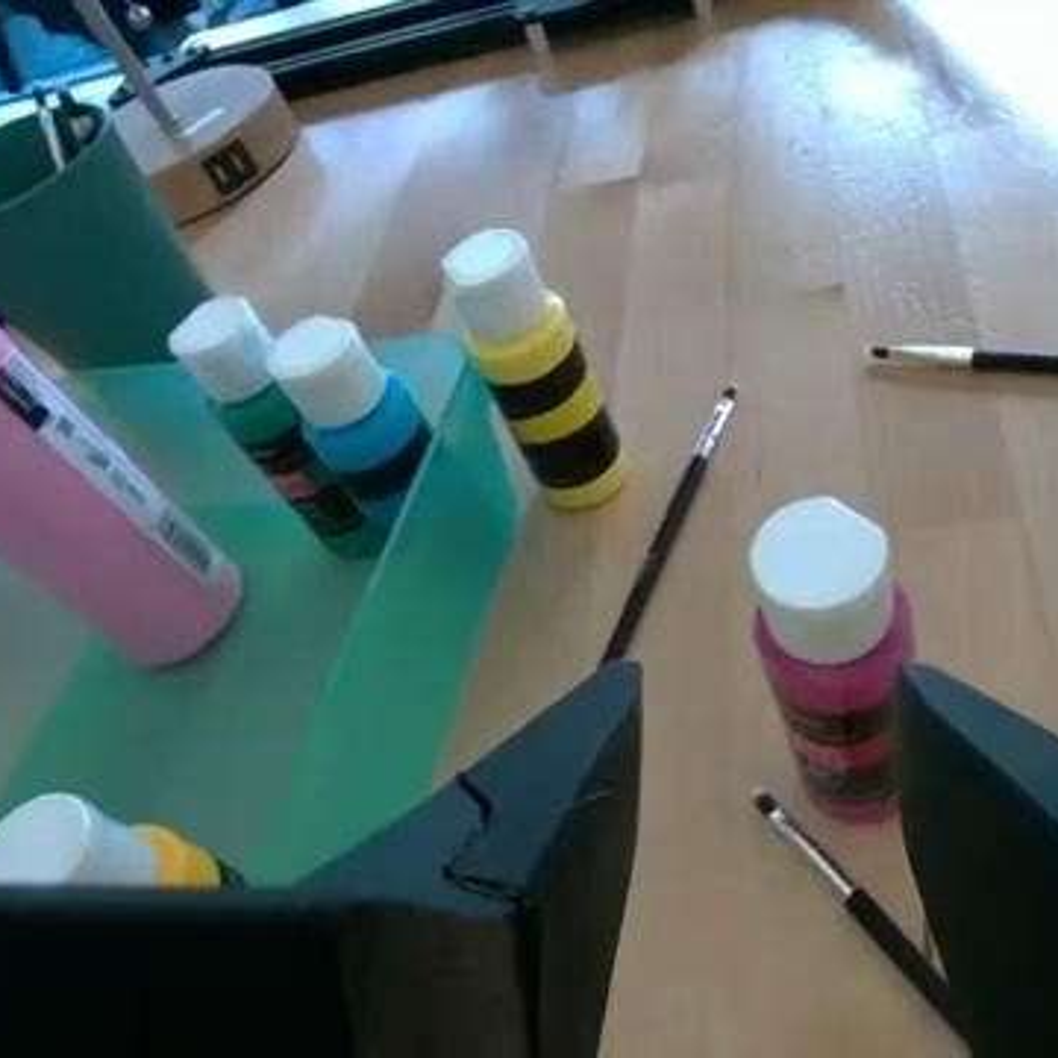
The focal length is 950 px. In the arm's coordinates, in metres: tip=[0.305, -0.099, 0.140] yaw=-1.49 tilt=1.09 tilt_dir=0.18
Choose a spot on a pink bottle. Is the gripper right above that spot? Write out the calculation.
Pink bottle: pixel (830, 653)
Spot straight below the gripper: (852, 1043)
Offset right in the image ≈ 0.007 m (as if seen from straight overhead; perspective puts the point's pixel left of the landing spot)
Offset up in the image ≈ 0.050 m
Image right, in the arm's axes = (cos(yaw), sin(yaw)) = (cos(-1.49), sin(-1.49)) = (0.081, -0.997)
Image up, in the arm's axes = (-sin(yaw), cos(yaw)) = (0.997, 0.081)
Move = offset right × image right + offset up × image up = 0.007 × (0.081, -0.997) + 0.050 × (0.997, 0.081) = (0.050, -0.003) m
New position = tip + move = (0.305, -0.099) + (0.050, -0.003) = (0.355, -0.102) m
Distance to move = √(0.050² + (-0.003)²) = 0.050 m
Lined up (within 0.02 m)? 0.050 ≥ 0.02, so no
